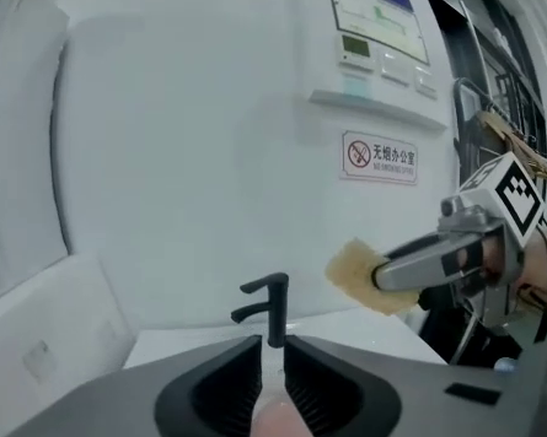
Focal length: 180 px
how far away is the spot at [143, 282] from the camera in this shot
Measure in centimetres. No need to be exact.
37 centimetres
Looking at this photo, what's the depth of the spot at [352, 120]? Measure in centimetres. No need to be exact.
41 centimetres
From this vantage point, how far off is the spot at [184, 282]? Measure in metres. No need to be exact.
0.39 metres
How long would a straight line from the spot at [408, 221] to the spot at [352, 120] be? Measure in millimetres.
319 millimetres
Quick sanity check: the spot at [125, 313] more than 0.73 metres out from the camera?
no
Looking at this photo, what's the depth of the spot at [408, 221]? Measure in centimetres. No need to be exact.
48 centimetres
